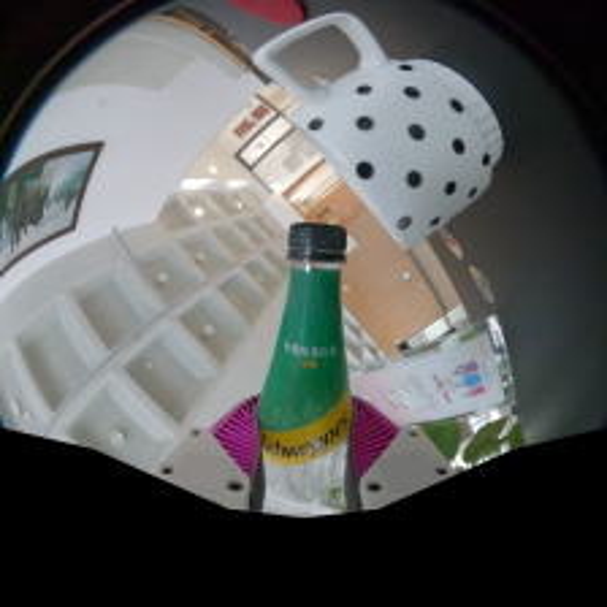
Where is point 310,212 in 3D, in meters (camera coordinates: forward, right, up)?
(7.076, 0.203, 2.826)

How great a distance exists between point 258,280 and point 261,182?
390.0cm

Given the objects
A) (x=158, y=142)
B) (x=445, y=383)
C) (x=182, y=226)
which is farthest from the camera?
(x=182, y=226)

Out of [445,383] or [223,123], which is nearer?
[445,383]

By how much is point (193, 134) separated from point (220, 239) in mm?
2936

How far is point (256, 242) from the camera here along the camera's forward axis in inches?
239.62

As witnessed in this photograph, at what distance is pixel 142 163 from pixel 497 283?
10.418ft

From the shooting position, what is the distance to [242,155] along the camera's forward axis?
22.149 ft

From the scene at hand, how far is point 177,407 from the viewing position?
2.33 meters

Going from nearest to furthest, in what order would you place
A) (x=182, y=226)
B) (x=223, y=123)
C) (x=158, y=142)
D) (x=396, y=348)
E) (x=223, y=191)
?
(x=158, y=142)
(x=223, y=123)
(x=182, y=226)
(x=223, y=191)
(x=396, y=348)

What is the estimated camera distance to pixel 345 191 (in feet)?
21.18

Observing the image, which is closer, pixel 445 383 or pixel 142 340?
pixel 445 383

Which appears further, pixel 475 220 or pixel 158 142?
pixel 158 142

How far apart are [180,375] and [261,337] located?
1.53 m

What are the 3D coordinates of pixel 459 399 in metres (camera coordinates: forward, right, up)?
(0.358, 0.303, -0.189)

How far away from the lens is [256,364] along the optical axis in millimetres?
3388

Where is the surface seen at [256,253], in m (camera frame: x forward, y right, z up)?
(5.493, -1.136, 1.178)

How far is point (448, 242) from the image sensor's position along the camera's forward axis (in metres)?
0.31

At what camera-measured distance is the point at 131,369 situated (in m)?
2.10

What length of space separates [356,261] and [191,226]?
5.01m

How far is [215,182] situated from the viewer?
5.35m

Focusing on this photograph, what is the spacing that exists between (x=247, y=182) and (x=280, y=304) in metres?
4.56

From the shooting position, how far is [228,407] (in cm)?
261.0
